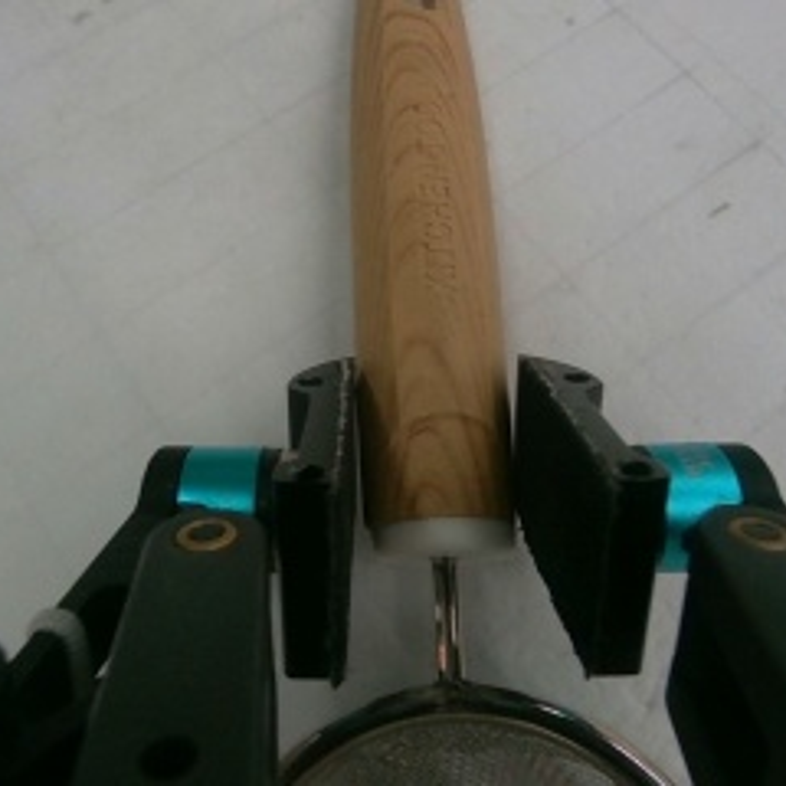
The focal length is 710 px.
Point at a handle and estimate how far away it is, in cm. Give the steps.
Location: (430, 247)
Edges: (353, 282), (500, 271)
Size in pixels = √((500 - 353)² + (282 - 271)²) = 147 px
Real size ≈ 2.0 cm
Depth = focal length · real size / size in pixels = 710 · 2.0 / 147 = 9.7 cm
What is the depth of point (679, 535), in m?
0.074
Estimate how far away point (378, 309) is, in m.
0.093
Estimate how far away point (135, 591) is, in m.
0.061
